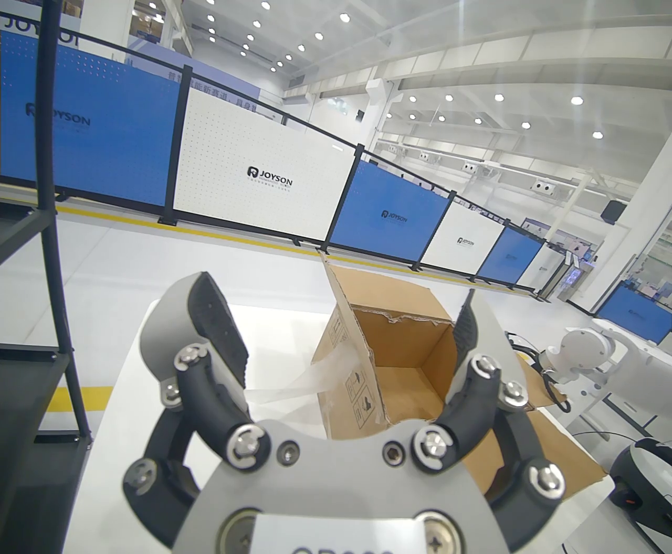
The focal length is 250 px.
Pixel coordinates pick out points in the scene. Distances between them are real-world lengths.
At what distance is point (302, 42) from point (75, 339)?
351.45 inches

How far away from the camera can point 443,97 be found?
274.78 inches

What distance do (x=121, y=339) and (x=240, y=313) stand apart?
92.0 cm

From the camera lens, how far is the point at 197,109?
5.947 feet

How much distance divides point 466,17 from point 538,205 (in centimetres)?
497.1

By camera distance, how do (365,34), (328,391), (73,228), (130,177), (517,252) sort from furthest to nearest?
(365,34)
(517,252)
(130,177)
(73,228)
(328,391)

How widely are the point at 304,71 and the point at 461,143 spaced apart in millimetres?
5382

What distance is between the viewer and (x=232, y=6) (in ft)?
19.568

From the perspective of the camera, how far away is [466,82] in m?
6.054

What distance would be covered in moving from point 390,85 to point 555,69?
3.947 metres

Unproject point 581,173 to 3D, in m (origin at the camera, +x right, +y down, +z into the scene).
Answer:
(6.387, -2.798, 6.257)

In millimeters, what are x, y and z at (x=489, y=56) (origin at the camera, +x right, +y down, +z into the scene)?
(3219, -4862, 5125)

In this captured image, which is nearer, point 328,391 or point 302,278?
point 328,391

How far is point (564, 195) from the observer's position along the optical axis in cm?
652.8

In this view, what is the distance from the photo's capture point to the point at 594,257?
5.856 metres

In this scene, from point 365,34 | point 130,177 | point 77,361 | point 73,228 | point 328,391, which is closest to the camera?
point 328,391

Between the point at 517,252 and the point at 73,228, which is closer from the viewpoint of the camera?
the point at 73,228

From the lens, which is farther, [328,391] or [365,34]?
[365,34]

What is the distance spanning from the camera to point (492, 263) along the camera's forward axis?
172.52 inches

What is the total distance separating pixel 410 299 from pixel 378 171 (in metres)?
2.386

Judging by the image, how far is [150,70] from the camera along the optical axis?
5.383 ft

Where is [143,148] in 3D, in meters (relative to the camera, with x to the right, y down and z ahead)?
(-1.513, -0.982, 1.810)

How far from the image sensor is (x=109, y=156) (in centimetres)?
175.8
